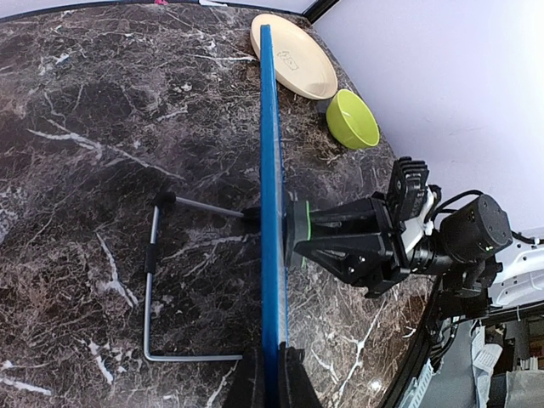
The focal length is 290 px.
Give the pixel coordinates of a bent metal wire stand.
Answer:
(148, 299)

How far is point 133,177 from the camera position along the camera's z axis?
26.1 centimetres

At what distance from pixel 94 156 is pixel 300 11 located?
67.4cm

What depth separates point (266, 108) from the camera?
130 mm

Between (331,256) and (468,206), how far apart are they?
15.2cm

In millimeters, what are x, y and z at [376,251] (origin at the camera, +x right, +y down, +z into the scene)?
(100, 41, 246)

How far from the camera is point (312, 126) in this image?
18.17 inches

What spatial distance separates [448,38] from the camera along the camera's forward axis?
50.0 centimetres

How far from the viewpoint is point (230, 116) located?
1.182 feet

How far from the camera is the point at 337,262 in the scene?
28.1cm

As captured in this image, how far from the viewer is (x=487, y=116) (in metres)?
0.512

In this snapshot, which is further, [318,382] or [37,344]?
[318,382]

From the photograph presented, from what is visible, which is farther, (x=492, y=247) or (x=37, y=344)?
(x=492, y=247)

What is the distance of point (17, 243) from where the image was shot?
177 mm

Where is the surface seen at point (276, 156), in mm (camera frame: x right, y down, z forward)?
(5, -20, 122)

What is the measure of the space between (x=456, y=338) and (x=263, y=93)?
0.754m

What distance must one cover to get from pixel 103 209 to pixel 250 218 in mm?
159

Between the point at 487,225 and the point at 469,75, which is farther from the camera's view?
the point at 469,75

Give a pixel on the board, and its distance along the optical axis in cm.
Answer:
(269, 195), 11.2 cm
